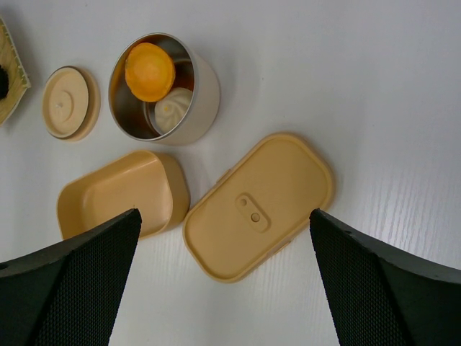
I'd like to know the width of the lid @ [256, 208]. Report lengths in meters. Leave out the unit.
Answer:
0.100
Give the 3D distance separating the lid @ [256, 208] and the white dumpling @ [171, 107]. Report lengths in meters. Leave out the unit.
Answer:
0.145
From end to end, how long is the lid @ [256, 208], in meters? Leave out the unit.
Answer:
0.183
